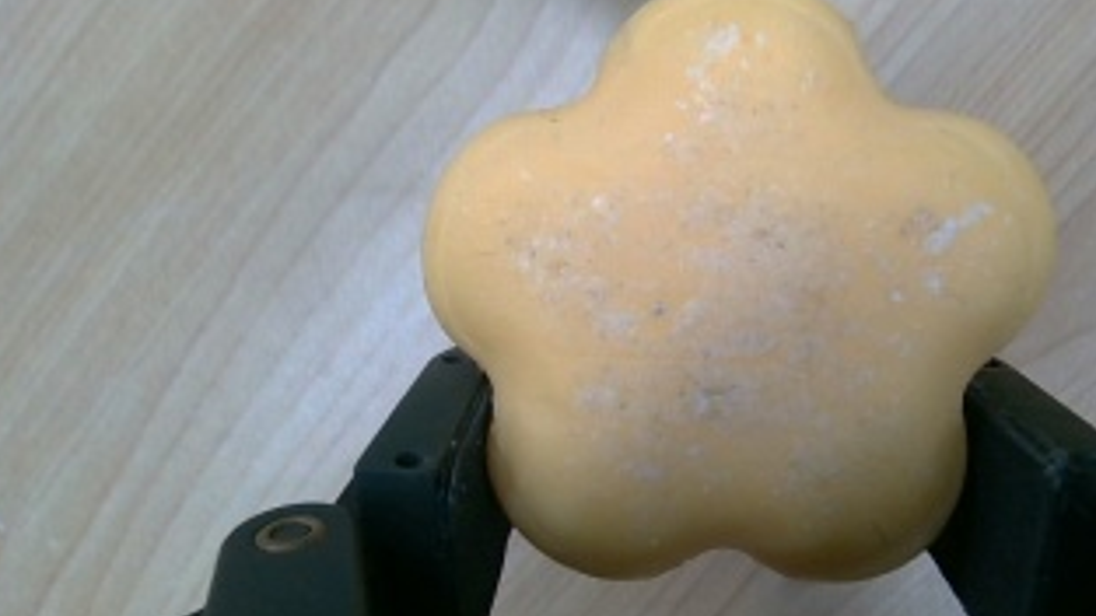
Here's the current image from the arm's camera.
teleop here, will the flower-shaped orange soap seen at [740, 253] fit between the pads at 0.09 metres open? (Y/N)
Y.
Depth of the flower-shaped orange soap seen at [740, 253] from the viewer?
It's 60 millimetres away.
